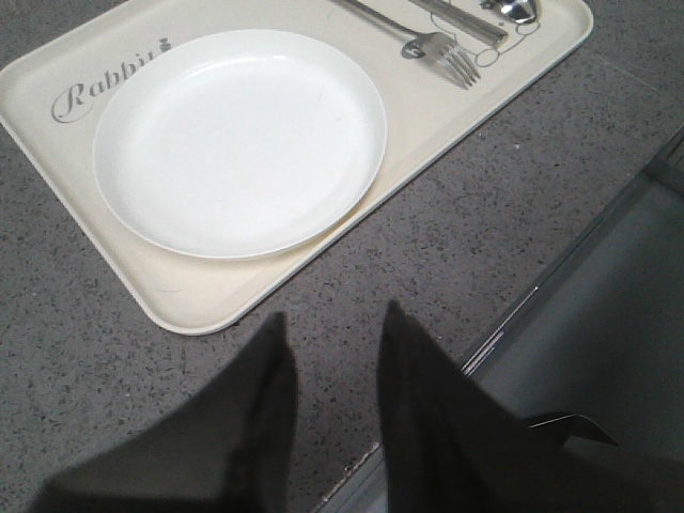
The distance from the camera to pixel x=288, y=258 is 0.305 m.
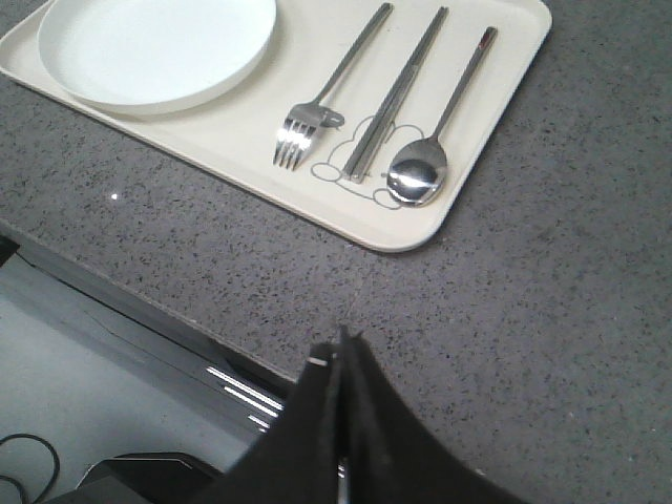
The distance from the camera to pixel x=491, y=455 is 0.260 m.
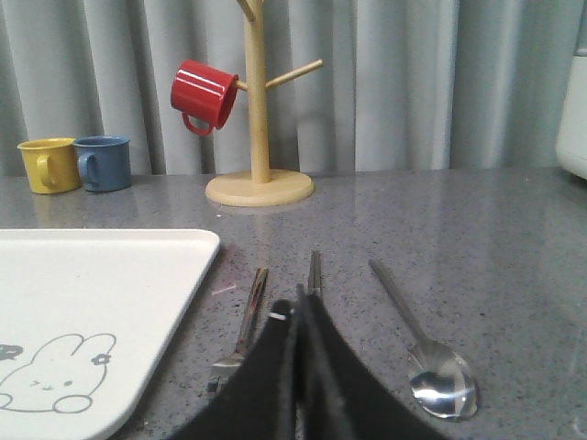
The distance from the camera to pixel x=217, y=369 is 0.271 m.
